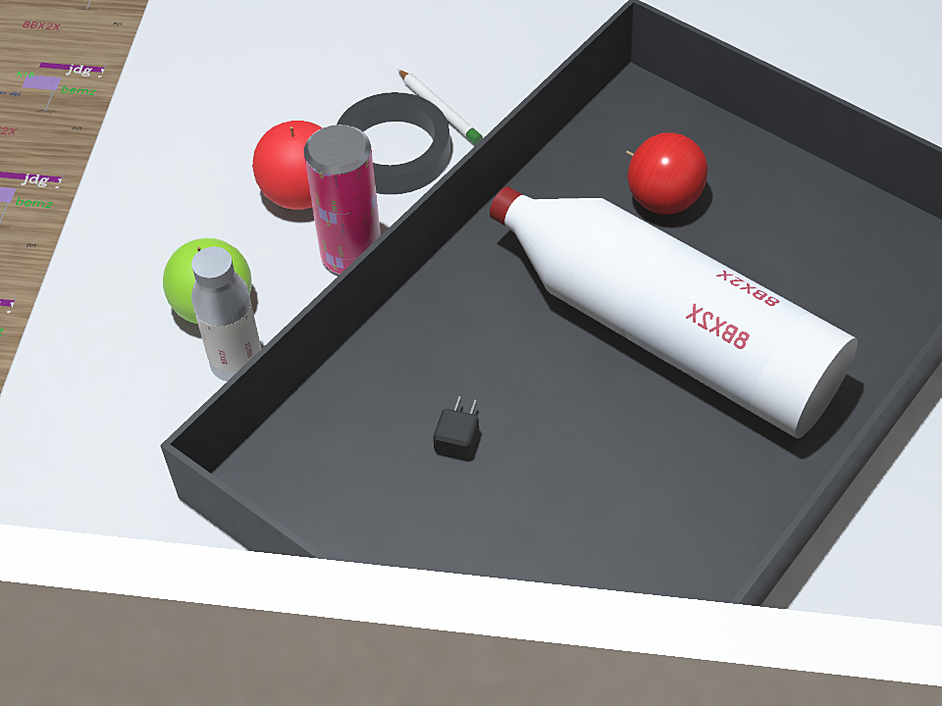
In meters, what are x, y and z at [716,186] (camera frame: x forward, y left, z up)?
(1.351, -0.215, 0.145)

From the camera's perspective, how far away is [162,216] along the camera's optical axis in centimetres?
135.0

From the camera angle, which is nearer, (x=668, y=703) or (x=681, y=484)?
(x=668, y=703)

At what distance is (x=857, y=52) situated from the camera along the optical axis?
4.753 ft

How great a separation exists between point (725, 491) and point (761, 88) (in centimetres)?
39.0

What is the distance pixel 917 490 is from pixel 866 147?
318 mm

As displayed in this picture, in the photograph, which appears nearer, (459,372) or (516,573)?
(516,573)

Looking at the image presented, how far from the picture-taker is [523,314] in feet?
4.179

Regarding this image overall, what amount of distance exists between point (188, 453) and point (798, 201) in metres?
0.567

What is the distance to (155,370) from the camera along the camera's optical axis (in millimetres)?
1253

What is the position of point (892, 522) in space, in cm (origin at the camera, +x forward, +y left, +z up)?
(115.5, -31.5, -12.6)

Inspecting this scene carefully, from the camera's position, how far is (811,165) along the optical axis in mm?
1363

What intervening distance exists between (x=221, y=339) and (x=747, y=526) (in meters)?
0.425

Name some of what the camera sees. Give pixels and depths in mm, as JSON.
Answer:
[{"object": "bottle", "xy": [223, 313], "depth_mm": 1172}]

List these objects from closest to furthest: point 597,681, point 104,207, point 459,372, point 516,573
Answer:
1. point 597,681
2. point 516,573
3. point 459,372
4. point 104,207

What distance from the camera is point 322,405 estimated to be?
122.5 cm

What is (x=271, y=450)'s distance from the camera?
1.202m

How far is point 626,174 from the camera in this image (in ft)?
4.468
